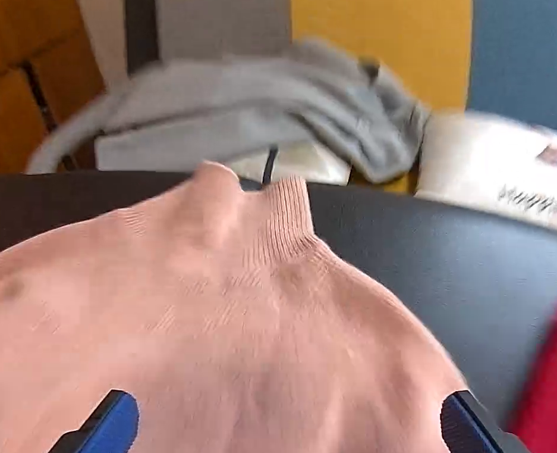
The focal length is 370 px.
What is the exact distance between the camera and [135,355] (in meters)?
0.23

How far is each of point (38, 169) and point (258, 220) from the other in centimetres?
58.0

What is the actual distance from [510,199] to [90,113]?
2.801 feet

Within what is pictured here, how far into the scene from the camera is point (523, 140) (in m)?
0.53

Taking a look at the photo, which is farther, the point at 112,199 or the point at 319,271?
the point at 112,199

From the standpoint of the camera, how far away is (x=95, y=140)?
2.354 ft

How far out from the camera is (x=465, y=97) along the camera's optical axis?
688 millimetres

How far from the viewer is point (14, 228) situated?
0.40m

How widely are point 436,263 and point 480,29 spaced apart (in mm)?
631

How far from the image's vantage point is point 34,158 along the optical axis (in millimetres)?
640

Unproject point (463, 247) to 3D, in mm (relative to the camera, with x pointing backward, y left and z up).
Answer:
(-273, -151, -13)

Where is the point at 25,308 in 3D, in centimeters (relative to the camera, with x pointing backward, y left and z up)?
(-26.2, 22.4, -6.2)

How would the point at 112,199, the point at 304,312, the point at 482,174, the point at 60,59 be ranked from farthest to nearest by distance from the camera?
the point at 60,59 → the point at 482,174 → the point at 112,199 → the point at 304,312

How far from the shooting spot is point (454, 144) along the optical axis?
21.92 inches

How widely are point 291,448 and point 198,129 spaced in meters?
0.56

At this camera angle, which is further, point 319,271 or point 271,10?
point 271,10

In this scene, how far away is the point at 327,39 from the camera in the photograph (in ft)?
2.40

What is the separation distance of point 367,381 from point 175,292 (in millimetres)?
156

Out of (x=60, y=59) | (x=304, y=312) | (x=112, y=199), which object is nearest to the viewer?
(x=304, y=312)

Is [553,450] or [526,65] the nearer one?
[553,450]

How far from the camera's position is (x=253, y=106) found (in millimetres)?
628

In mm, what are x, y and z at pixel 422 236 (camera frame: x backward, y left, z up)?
(-289, -118, -5)

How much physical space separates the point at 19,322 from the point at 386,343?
0.968 ft
